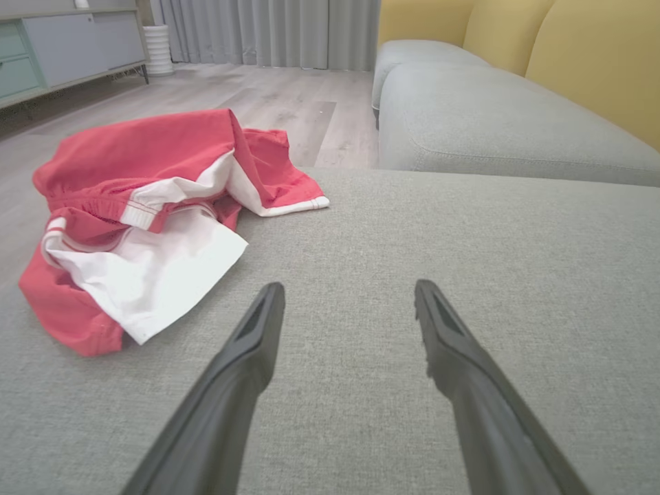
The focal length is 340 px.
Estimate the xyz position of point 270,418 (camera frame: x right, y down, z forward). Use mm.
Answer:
(-32, 92, 178)

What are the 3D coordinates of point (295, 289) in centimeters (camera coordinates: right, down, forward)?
(-2.5, 3.1, 25.0)

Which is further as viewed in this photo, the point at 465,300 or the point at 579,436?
the point at 465,300

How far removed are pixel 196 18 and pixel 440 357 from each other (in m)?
4.32

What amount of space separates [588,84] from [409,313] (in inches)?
47.23

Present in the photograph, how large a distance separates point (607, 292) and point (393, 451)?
20.6 centimetres

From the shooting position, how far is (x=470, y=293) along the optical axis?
9.51 inches

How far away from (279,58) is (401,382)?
4.00 metres

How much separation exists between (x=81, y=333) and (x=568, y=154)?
0.77 m

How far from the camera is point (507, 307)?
0.753 feet

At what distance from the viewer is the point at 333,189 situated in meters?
0.39

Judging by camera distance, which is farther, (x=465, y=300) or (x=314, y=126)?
(x=314, y=126)

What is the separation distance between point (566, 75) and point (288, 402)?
1.43 meters

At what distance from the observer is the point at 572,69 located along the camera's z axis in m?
1.09

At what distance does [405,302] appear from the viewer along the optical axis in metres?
0.23

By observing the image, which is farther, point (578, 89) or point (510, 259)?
point (578, 89)

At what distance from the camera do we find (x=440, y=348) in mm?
78

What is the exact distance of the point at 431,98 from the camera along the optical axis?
34.55 inches

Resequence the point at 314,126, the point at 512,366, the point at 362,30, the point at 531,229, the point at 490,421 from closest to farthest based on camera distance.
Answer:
the point at 490,421, the point at 512,366, the point at 531,229, the point at 314,126, the point at 362,30

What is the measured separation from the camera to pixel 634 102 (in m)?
0.80

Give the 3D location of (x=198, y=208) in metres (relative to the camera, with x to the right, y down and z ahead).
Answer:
(-0.109, -0.032, 0.286)

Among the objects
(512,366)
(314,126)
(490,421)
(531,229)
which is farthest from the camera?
(314,126)

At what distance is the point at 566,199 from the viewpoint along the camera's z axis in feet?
1.21
